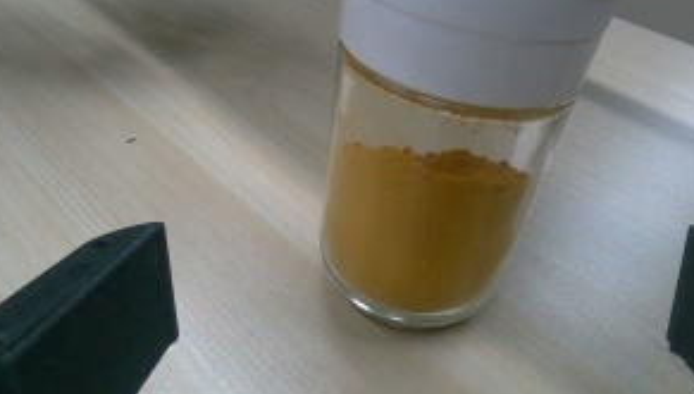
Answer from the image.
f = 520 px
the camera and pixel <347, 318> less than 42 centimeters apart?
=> yes
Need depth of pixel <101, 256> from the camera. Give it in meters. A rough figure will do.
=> 0.07 meters
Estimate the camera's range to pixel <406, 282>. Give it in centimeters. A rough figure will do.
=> 15 centimeters
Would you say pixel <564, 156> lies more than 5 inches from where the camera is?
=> yes
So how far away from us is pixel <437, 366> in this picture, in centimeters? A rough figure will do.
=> 16 centimeters
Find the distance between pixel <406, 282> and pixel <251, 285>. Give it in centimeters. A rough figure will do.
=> 5 centimeters
